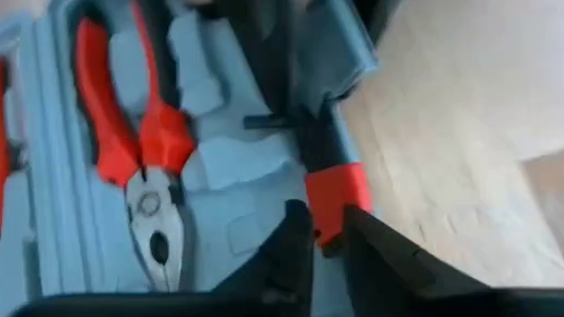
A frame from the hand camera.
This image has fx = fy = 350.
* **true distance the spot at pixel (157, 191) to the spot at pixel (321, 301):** 80 mm.
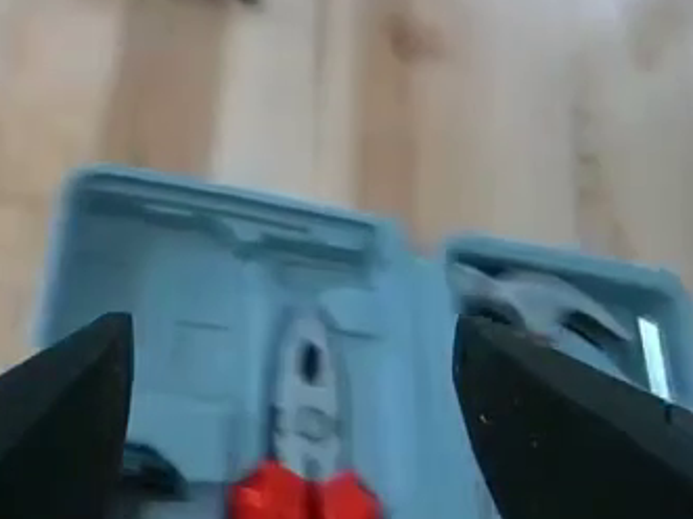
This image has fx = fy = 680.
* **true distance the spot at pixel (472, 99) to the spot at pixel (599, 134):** 72 mm.
